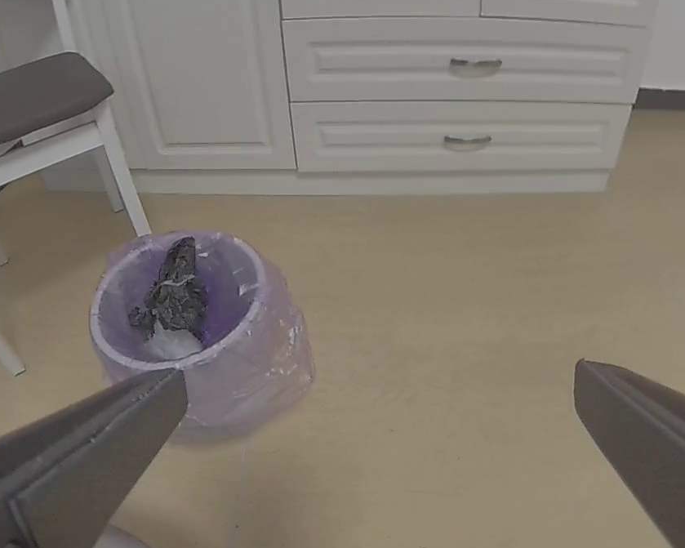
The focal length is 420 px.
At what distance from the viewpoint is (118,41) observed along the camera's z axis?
0.78 metres

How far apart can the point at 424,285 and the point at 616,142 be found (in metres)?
0.59

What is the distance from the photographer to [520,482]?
56.1 cm

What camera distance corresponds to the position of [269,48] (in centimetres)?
77.4

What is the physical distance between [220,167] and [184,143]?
0.11 meters

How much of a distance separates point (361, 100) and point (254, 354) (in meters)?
0.59

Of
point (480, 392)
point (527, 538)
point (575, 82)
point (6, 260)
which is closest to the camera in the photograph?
point (527, 538)

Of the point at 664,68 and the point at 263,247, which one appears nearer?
the point at 263,247

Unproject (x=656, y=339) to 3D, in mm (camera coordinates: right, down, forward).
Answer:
(571, 150, 677)

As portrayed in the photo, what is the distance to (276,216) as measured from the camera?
1011mm

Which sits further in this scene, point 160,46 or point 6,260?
point 6,260

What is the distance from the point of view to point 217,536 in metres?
0.54

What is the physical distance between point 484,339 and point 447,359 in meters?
0.08

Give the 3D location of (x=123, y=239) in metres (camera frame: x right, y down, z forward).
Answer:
(-0.533, -0.063, 0.976)

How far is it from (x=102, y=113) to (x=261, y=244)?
1.487 feet

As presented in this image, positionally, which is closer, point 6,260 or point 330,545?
point 330,545

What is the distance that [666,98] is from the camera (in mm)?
1240

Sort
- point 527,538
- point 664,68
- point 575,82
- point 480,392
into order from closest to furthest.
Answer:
point 527,538
point 480,392
point 575,82
point 664,68

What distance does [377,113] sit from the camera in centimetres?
86.2

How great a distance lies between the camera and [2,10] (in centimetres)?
71.8

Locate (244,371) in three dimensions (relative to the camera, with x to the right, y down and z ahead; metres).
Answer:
(-0.113, 0.114, 0.496)

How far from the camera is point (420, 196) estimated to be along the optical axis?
3.377 ft

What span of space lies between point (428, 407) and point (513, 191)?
0.61 m
